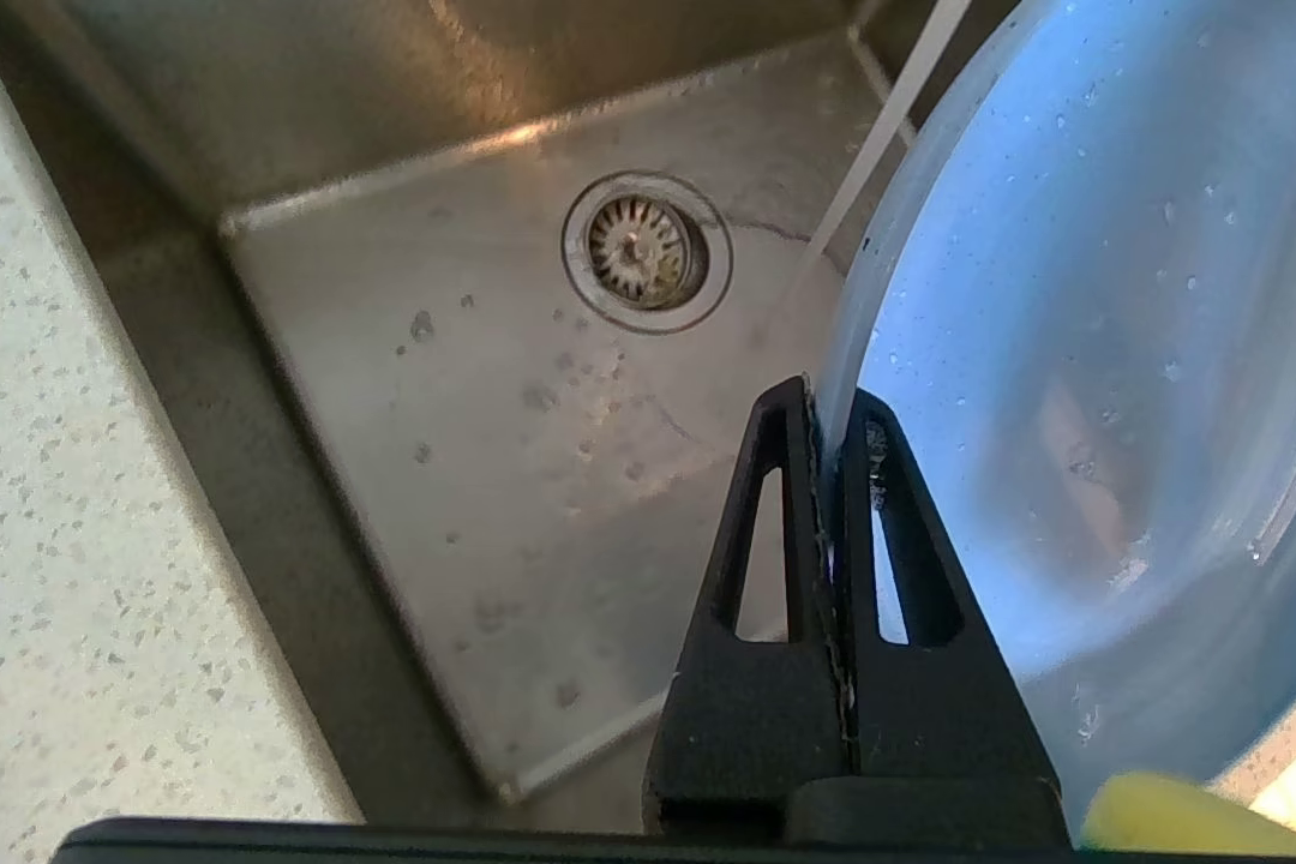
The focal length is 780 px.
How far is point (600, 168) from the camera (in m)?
0.562
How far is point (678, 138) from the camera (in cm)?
58.5
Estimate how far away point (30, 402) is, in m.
0.232
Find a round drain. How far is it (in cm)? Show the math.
Pixel: (646, 238)
Endpoints: (563, 252), (731, 252)
Size in the image = 731 - 563 = 168 px
Real size: about 12.1 cm
Depth = focal length * real size / size in the image = 780 * 12.1 / 168 = 56.2 cm
